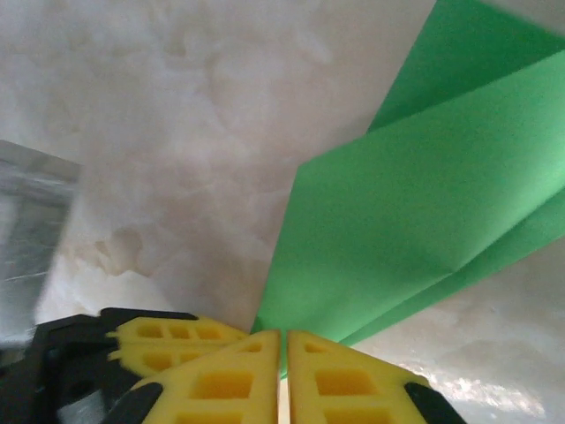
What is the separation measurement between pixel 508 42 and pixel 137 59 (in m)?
0.157

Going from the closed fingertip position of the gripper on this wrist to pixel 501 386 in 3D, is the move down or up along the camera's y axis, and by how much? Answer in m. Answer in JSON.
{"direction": "down", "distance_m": 0.020}

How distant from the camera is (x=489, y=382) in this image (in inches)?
4.45

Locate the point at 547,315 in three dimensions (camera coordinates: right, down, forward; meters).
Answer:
(0.080, 0.030, 0.104)

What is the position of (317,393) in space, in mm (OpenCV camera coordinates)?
(6, 31, 60)

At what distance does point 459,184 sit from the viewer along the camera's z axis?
103mm

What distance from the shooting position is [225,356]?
2.90 inches

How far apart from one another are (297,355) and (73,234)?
0.189 metres

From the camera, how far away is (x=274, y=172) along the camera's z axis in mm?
142

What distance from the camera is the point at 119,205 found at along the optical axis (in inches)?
7.37

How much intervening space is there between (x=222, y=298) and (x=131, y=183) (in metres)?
0.078

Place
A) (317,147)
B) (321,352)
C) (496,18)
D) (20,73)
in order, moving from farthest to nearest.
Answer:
(20,73) > (317,147) > (496,18) > (321,352)

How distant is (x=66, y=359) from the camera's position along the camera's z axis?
0.365ft

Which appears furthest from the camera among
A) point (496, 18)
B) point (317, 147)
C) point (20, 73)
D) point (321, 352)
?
point (20, 73)

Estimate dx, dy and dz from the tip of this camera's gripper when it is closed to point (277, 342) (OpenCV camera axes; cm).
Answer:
(-0.2, -0.5, -1.1)

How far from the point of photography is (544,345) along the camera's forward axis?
0.105 meters

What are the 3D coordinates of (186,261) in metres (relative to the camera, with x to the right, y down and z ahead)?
(-0.047, 0.022, 0.169)

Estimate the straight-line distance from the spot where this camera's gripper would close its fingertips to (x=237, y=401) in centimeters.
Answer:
3.7

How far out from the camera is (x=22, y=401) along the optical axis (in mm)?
88

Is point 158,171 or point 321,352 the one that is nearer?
point 321,352

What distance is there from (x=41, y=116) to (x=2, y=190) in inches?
6.87

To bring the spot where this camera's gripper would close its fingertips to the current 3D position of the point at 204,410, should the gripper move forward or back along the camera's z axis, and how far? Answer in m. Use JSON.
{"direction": "back", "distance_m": 0.036}

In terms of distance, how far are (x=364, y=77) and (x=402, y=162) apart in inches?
1.37

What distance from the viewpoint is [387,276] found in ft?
0.394

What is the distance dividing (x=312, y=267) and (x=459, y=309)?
53mm

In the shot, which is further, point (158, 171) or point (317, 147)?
point (158, 171)
